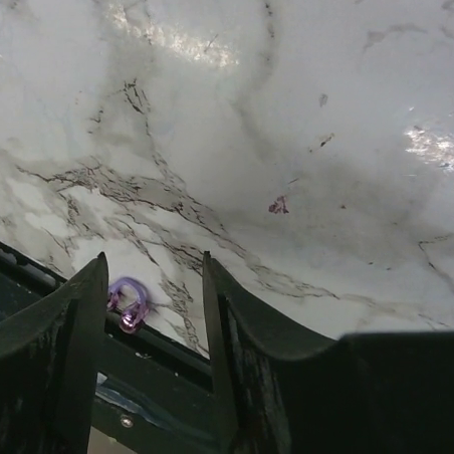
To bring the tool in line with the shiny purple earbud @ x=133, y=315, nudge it left.
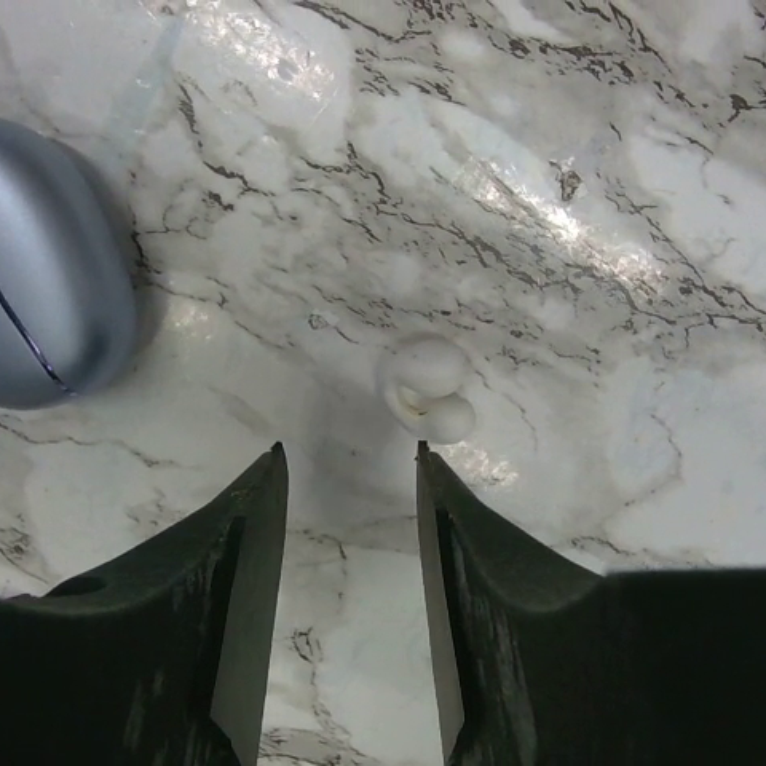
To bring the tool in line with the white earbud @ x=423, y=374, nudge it right.
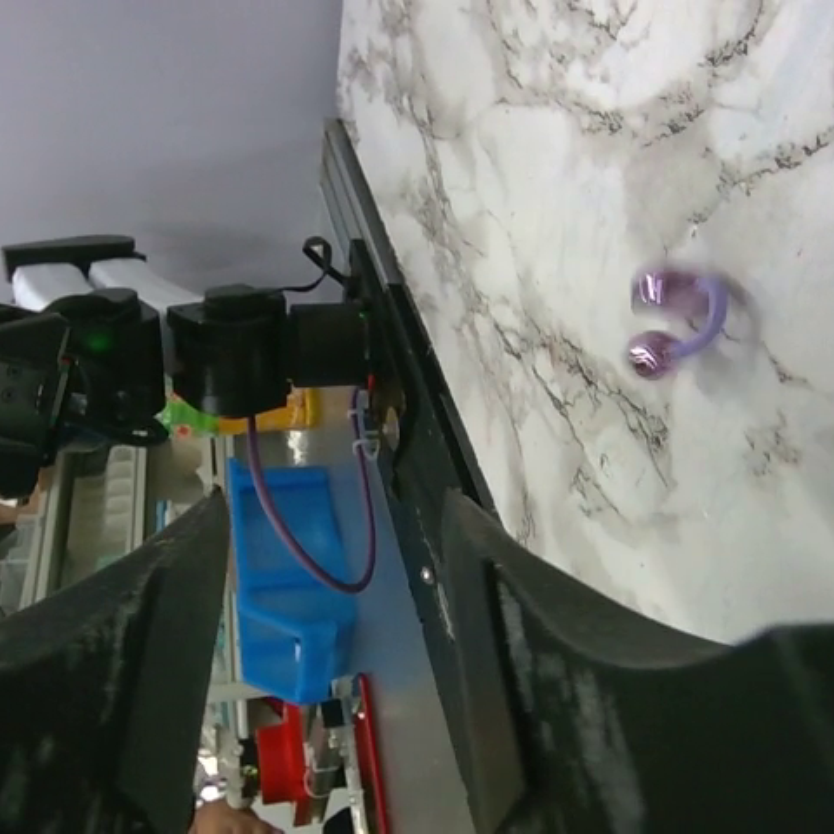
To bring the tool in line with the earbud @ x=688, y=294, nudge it right.
